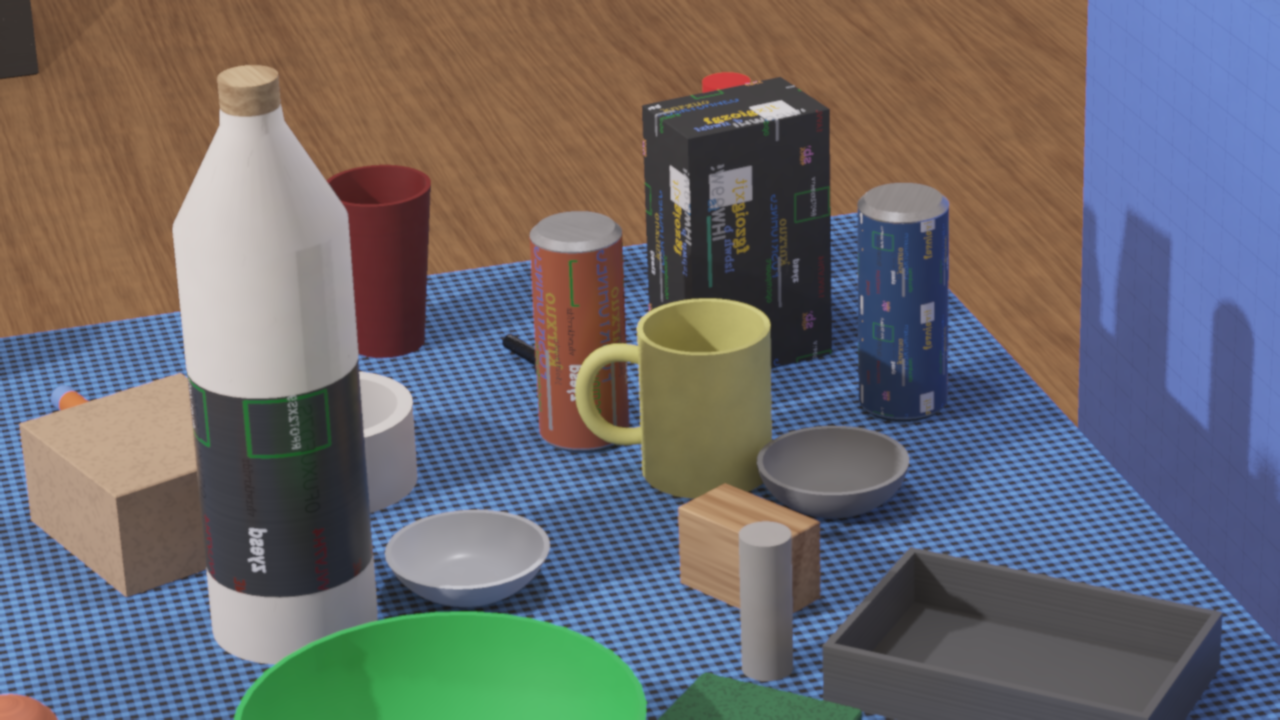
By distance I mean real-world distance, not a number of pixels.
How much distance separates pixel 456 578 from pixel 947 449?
31.3cm

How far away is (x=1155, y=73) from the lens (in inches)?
87.07

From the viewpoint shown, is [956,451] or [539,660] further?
[956,451]

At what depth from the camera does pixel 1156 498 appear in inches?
91.25

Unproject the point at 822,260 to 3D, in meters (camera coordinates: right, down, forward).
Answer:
(0.111, -0.060, 2.076)

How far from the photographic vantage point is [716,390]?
1911mm

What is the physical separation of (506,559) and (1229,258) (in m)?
0.546

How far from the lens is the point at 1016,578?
1.784 metres

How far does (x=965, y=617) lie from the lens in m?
1.804

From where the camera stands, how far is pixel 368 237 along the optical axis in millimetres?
2079

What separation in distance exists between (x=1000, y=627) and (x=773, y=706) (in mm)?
175

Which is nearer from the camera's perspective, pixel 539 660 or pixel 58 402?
pixel 539 660

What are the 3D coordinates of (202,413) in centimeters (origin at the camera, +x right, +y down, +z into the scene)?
(-22.3, 2.7, 174.4)

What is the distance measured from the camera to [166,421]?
191.1 cm

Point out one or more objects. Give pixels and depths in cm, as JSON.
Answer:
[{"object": "box", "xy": [120, 484], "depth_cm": 184.4}, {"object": "bowl", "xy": [833, 470], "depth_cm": 195.4}]

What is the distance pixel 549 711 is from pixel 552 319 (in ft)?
1.101

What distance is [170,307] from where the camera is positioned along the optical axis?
13.852ft
